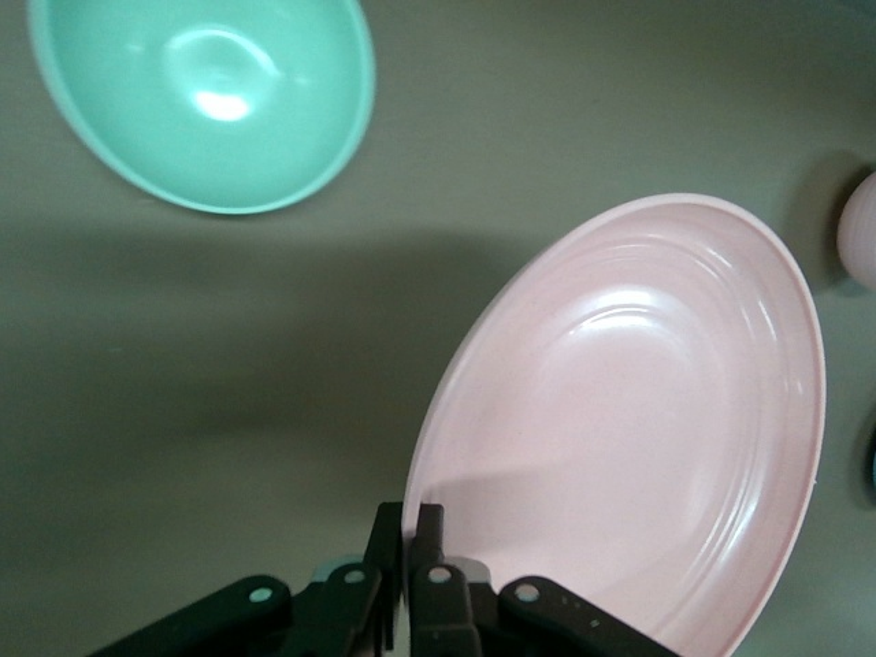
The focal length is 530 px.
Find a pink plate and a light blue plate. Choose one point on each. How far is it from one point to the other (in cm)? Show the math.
Pink plate: pixel (619, 445), depth ~ 21.0 cm
Light blue plate: pixel (229, 106), depth ~ 27.4 cm
Difference in the image plane ~ 24.4 cm
Depth difference = 27.4 - 21.0 = 6.4 cm
Straight-line distance = sqrt(difference in the image plane**2 + depth difference**2) = sqrt(24.4**2 + 6.4**2) = 25.2 cm
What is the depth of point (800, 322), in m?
0.214
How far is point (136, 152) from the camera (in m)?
0.244
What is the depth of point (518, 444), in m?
0.190
